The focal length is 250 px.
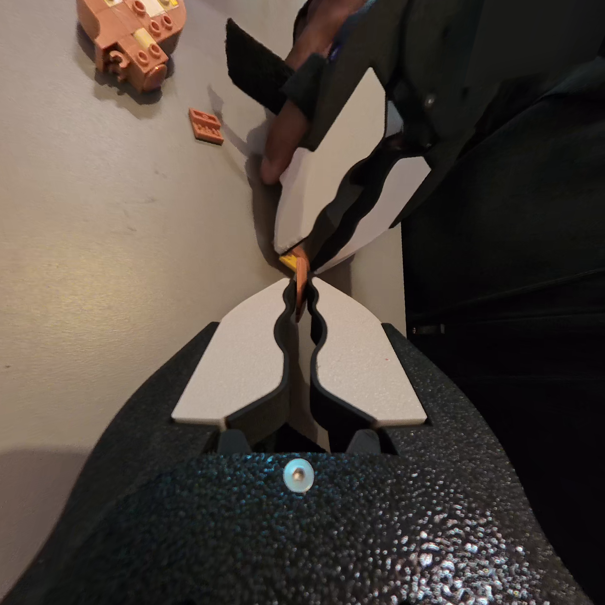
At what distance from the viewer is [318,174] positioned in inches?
4.87

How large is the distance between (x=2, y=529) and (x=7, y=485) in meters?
0.011

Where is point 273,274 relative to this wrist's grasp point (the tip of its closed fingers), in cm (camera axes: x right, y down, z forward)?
(-1.7, -0.6, 1.5)

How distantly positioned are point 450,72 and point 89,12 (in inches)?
6.27

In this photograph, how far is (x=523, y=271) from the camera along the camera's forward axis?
0.202 meters

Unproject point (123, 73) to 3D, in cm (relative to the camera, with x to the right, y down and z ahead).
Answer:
(-8.3, -10.7, 11.9)

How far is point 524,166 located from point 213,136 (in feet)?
0.871

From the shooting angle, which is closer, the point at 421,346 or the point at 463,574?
the point at 463,574

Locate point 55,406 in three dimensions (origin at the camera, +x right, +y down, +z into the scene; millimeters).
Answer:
(-83, 35, 86)

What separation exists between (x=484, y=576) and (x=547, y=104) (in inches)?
13.84

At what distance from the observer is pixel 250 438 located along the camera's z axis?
70 millimetres

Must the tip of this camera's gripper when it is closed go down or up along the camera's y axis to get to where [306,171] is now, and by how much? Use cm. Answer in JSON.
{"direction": "up", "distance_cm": 5.2}

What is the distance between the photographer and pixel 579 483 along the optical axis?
164mm

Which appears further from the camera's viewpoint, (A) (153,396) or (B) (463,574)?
(A) (153,396)

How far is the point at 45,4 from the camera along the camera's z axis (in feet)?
0.363

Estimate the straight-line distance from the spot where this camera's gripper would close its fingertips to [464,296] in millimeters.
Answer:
169

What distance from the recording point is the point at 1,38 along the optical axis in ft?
0.323

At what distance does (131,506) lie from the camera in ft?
0.147

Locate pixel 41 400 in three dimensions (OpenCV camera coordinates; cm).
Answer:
(-8.6, 3.2, 8.4)

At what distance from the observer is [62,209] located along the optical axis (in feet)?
0.324

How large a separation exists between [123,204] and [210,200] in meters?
0.042

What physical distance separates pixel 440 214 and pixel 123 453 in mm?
301

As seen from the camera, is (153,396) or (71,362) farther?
(71,362)

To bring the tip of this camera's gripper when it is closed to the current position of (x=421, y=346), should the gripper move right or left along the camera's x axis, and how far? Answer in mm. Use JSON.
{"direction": "right", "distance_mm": 117}

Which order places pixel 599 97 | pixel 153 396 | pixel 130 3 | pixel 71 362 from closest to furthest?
1. pixel 153 396
2. pixel 71 362
3. pixel 130 3
4. pixel 599 97

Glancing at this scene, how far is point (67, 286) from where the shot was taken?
0.095m

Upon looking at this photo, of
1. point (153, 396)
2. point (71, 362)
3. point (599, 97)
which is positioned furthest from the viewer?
point (599, 97)
